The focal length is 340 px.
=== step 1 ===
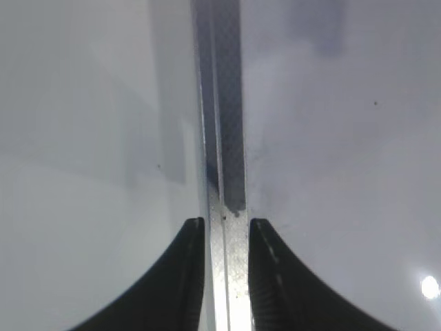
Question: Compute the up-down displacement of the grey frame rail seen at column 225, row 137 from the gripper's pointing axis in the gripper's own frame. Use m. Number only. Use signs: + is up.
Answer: +0.029

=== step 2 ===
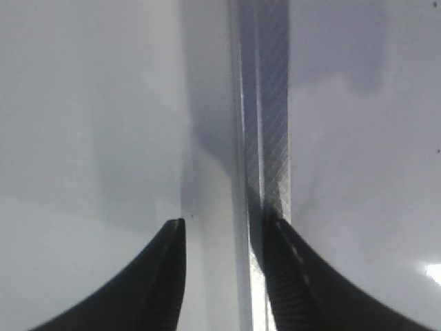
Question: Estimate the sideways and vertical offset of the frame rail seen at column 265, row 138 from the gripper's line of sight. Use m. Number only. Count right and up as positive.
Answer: [+0.013, +0.036]

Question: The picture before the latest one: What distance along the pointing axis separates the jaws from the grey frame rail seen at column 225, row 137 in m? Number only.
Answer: 0.032

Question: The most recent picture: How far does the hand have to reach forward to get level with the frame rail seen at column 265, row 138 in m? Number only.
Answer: 0.011

